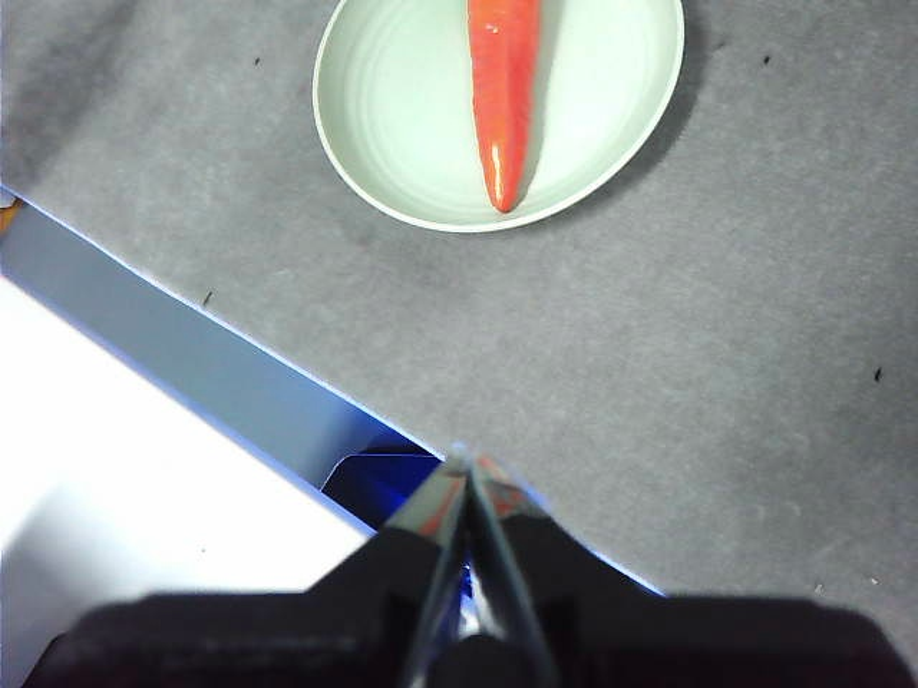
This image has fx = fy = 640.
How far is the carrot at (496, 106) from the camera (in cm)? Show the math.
Physical span: about 3.1 cm
Edge pixels: (472, 106), (531, 106)
Apparent span = 531 - 472 = 59 px
Depth = focal length * physical span / apparent span = 640 * 3.1 / 59 = 33.6 cm
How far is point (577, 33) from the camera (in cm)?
35.7
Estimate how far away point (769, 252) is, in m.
0.304
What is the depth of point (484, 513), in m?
0.104
